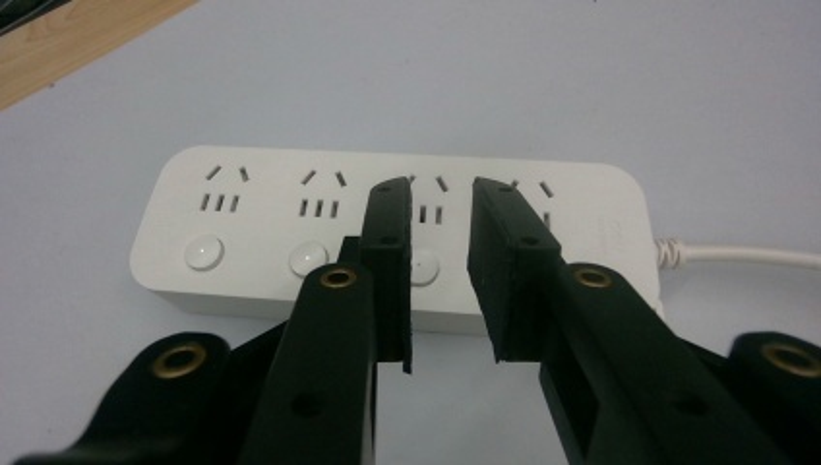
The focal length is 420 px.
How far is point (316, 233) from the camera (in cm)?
16.5
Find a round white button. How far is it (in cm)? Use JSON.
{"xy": [204, 250], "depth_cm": 16.1}
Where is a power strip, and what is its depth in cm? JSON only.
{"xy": [254, 210], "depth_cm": 17.0}
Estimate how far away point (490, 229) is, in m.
0.096
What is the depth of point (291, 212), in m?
0.170
